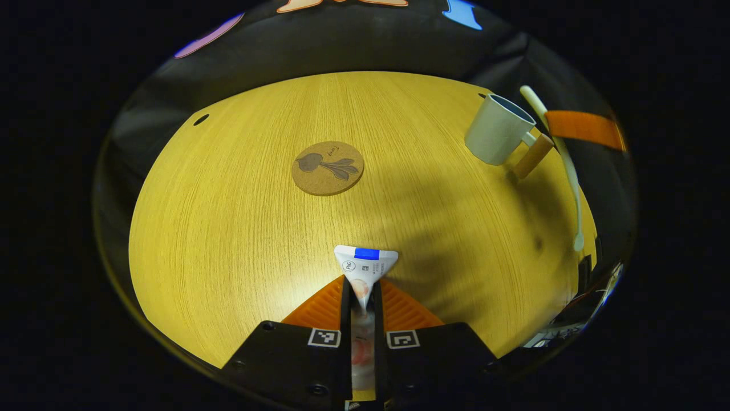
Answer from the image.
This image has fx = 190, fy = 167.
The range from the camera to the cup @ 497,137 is 7.0 inches.
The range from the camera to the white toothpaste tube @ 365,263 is 5.1 inches.
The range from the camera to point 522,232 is 6.9 inches.
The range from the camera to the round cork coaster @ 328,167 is 7.9 inches.
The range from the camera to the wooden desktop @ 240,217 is 6.8 inches.
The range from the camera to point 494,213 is 7.3 inches.
